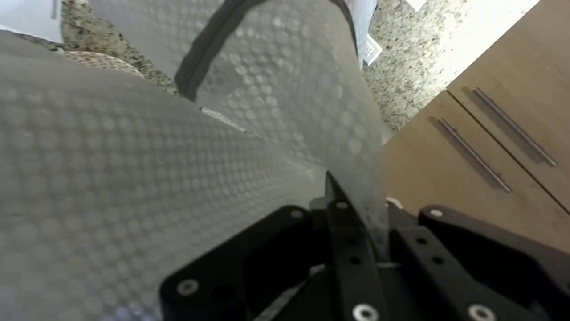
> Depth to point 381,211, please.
Approximately 12.1 centimeters.
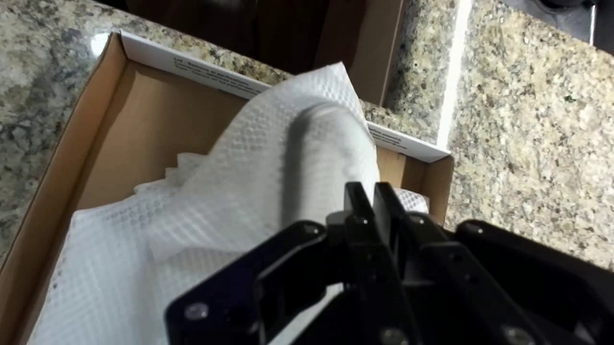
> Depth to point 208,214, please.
Approximately 22.4 centimeters.
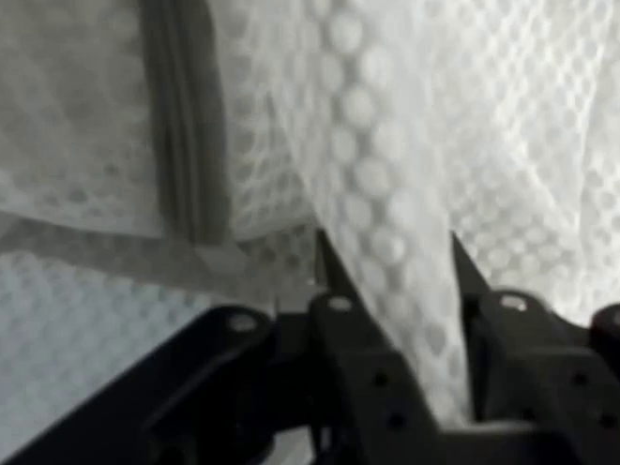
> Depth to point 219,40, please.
Approximately 13.1 centimeters.
